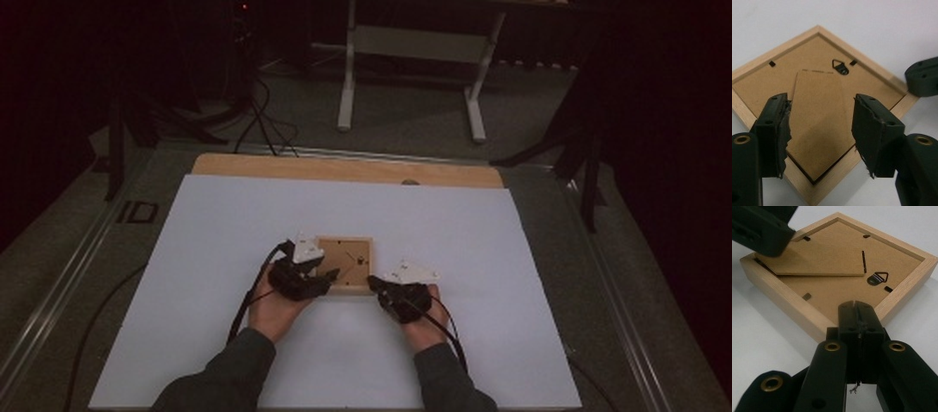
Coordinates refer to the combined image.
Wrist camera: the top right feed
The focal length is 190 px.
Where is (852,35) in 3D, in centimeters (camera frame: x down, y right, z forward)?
(-8.4, 2.1, 23.9)

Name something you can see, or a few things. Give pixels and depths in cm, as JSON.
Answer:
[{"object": "fold-out easel stand", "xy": [817, 124], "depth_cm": 12.9}]

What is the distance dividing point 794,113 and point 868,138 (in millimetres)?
63

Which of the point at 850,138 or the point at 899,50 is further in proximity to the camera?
the point at 899,50

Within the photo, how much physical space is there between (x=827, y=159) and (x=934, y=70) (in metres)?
0.09

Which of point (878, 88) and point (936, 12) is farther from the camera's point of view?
point (936, 12)

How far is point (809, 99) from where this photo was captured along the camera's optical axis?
5.48 inches

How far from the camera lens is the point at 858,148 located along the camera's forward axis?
0.10 meters

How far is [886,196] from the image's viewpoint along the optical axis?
142 mm

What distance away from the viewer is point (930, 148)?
70mm

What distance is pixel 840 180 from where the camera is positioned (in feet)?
0.38

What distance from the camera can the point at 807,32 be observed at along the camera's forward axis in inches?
7.31

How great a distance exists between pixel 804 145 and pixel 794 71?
0.07m

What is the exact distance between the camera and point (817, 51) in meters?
0.18

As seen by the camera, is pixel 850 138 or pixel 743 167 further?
pixel 850 138

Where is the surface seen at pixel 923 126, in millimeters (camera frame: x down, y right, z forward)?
(21, 78, 181)

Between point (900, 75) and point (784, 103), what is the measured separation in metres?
0.15

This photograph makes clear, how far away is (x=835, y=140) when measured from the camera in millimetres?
127
